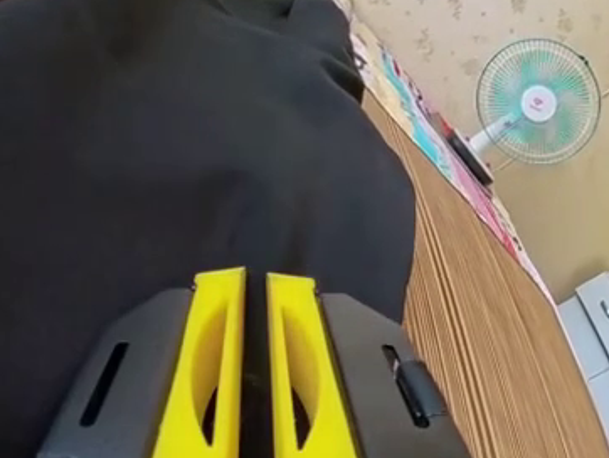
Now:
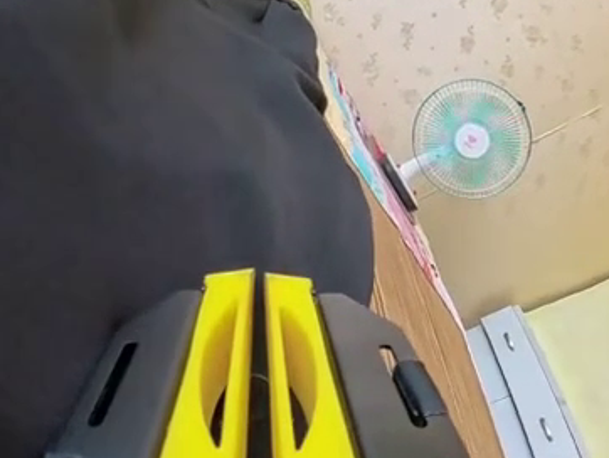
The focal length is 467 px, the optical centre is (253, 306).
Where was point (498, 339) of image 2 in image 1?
[595, 308]
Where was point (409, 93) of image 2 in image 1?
[468, 63]
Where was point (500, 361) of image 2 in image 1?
[599, 331]
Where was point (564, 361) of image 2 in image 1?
out of view
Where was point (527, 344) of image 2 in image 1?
out of view
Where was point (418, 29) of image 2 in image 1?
out of view
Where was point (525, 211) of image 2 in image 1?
[606, 170]
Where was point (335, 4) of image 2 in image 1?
out of view
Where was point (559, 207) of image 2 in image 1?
out of view
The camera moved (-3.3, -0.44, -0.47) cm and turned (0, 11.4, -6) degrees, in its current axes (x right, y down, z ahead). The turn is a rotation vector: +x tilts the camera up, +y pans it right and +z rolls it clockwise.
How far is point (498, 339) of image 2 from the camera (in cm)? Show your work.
Match in image 1: (595, 308)
Lens distortion: too large to triangulate
Depth by eye ~ 292.5 cm
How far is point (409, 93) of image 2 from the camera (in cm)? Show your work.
Match in image 1: (468, 63)
Lens distortion: too large to triangulate
Depth by eye ~ 185.9 cm
